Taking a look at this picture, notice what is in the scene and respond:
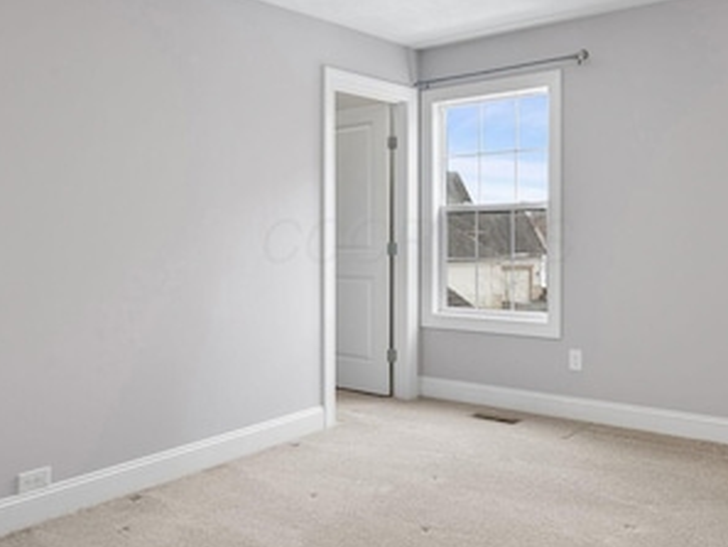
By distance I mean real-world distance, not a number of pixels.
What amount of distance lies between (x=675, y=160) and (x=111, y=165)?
2982 millimetres

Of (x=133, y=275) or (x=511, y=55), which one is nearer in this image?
(x=133, y=275)

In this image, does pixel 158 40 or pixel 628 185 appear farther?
pixel 628 185

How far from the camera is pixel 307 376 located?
15.0 feet

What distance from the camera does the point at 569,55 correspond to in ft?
14.9

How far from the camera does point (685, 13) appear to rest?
4080 millimetres

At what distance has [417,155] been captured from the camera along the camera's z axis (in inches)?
210

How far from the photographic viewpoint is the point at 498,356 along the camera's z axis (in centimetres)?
507

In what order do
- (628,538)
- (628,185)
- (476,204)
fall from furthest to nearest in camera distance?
(476,204) > (628,185) > (628,538)

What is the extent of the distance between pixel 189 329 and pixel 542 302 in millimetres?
2282

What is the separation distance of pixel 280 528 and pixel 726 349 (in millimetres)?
2544

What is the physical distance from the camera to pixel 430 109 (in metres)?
5.29

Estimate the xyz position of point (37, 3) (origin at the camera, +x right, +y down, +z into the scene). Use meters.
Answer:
(-1.36, -1.14, 3.26)

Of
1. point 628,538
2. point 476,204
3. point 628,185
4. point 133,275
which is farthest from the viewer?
point 476,204

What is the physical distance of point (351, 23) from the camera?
183 inches

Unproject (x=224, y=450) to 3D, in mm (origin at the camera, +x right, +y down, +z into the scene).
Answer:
(-710, 908, 4051)

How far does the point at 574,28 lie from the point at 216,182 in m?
2.37

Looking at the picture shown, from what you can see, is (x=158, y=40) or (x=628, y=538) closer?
(x=628, y=538)

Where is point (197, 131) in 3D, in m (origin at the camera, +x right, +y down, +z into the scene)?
(-0.83, -0.72, 3.89)

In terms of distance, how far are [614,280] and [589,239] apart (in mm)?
296

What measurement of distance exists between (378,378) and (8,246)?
2.93 m

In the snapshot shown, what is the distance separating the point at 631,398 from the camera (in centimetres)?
444

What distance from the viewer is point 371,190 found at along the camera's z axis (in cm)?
549
